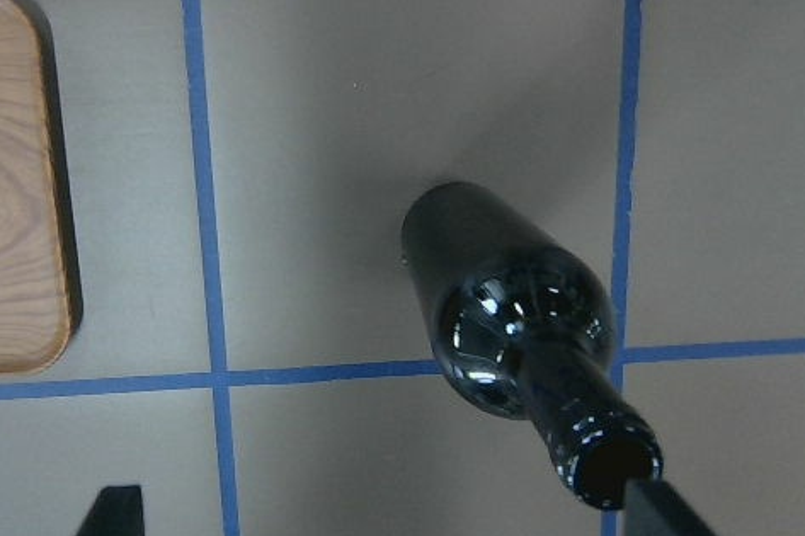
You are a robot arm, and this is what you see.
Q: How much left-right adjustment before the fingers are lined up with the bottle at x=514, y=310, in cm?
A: 6.0 centimeters to the right.
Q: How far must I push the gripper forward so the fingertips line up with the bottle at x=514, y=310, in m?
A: 0.134 meters.
